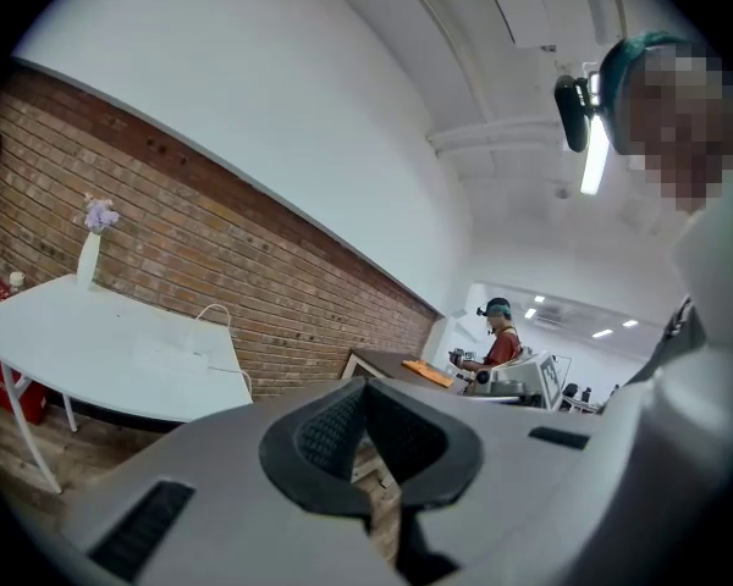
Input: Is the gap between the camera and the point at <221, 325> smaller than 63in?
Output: Yes.
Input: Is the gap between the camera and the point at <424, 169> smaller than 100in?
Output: Yes.
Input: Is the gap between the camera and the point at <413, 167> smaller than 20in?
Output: No.
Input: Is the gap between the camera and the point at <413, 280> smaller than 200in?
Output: Yes.
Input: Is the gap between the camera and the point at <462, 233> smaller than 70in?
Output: No.
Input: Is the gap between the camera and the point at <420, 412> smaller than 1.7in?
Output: No.
